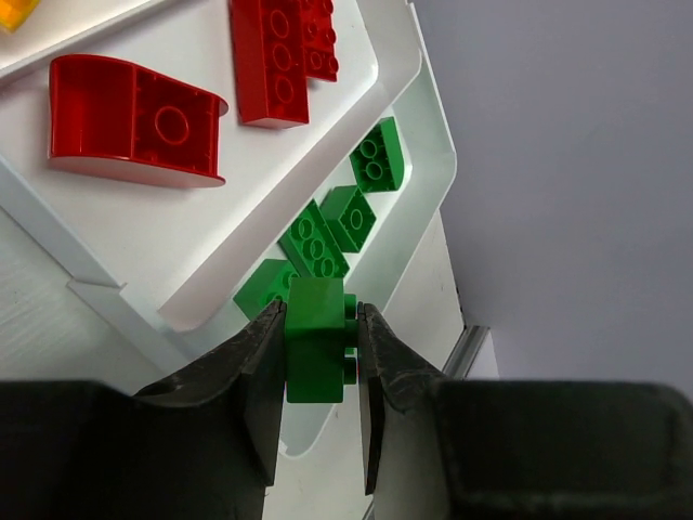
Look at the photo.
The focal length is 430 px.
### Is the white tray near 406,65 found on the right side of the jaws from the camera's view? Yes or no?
Yes.

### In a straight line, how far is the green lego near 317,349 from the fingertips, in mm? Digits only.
18

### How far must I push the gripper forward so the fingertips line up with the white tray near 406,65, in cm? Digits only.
23

